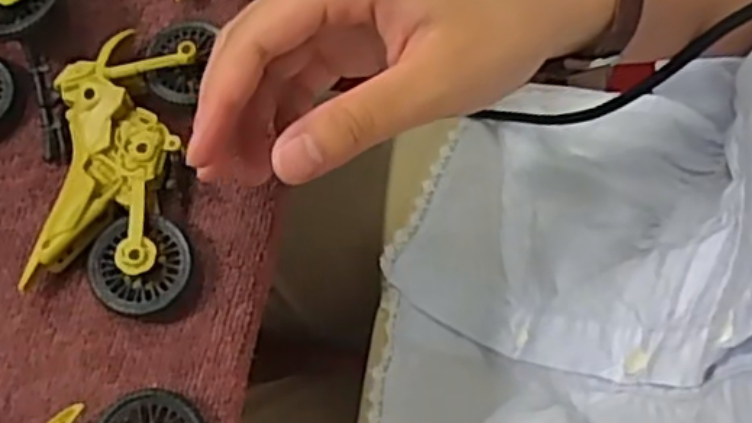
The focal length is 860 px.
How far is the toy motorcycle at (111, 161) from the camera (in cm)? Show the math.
Edge pixels: (184, 38), (140, 284)
True size ≈ 9.4 cm
Apparent size = √((184 - 140)² + (284 - 38)²) = 250 px
Depth = focal length · true size / apparent size = 860 · 9.4 / 250 = 32.3 cm
